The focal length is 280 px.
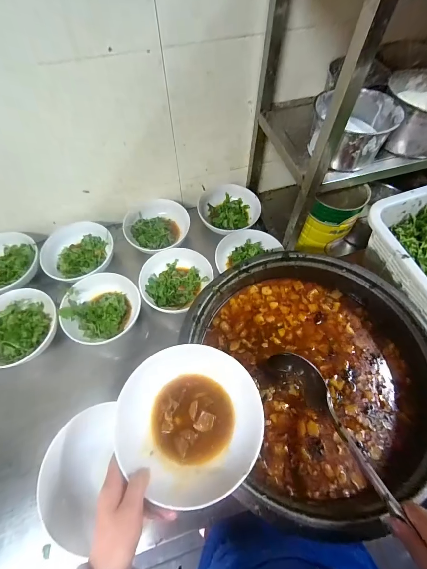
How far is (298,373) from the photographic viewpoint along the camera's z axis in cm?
50.7

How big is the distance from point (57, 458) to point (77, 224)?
55.9 cm

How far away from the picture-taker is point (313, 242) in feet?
2.303

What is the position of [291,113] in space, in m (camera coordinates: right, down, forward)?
(0.174, -0.380, 0.615)

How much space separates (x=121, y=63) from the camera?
521 mm

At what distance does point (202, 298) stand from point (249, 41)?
0.518 metres

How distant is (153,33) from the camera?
0.494 meters

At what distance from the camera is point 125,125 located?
0.620 m

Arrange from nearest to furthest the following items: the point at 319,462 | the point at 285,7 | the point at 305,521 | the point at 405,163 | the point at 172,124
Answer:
the point at 305,521 < the point at 319,462 < the point at 285,7 < the point at 405,163 < the point at 172,124

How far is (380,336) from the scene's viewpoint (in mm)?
542

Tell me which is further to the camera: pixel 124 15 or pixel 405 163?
pixel 405 163

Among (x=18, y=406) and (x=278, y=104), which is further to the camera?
(x=278, y=104)

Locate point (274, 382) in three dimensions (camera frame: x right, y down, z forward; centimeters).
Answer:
(11.2, 17.8, 50.5)

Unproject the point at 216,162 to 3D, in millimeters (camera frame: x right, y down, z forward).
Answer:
(9, -337, 764)

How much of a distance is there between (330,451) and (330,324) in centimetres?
22.4

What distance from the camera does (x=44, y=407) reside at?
1.974ft

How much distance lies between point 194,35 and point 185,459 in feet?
2.352

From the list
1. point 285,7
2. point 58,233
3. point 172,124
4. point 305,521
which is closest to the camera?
point 305,521

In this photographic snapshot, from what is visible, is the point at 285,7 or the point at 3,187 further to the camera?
the point at 3,187

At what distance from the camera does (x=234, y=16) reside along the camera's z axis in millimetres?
513

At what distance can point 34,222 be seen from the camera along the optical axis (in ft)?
2.554

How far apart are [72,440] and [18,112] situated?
23.92 inches

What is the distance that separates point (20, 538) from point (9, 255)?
629 mm
